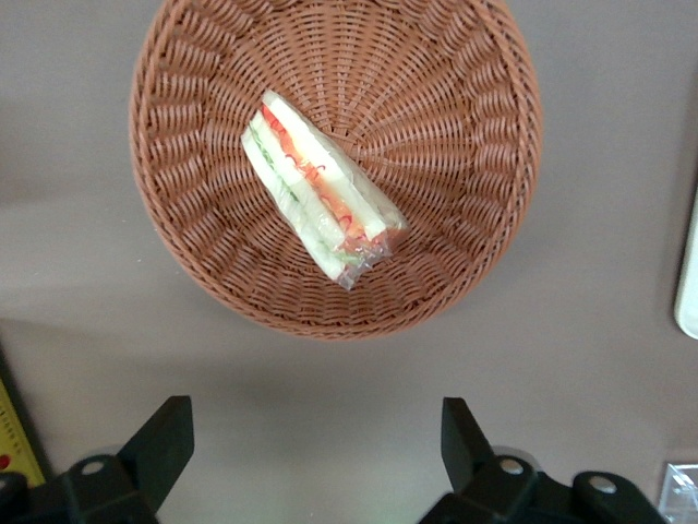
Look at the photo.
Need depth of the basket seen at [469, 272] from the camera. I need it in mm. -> About 327 millimetres from the camera.
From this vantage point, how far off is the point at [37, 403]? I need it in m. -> That's 0.456 metres.
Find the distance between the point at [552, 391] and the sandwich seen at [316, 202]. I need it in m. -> ~0.327 metres
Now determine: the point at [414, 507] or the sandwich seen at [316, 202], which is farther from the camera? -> The point at [414, 507] lies farther out.
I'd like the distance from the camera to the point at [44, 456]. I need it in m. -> 0.483 metres.
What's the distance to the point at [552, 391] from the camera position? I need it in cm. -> 43.0 centimetres or so.
